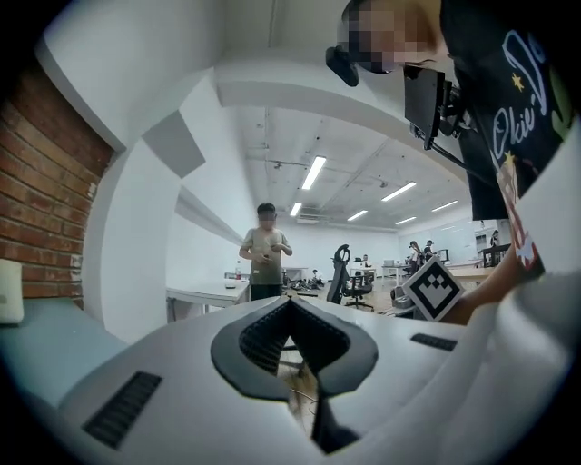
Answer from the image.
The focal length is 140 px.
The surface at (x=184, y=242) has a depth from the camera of 1.1 m.
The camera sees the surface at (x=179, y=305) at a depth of 0.9 m.
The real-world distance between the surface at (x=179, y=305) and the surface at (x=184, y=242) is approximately 0.6 m.
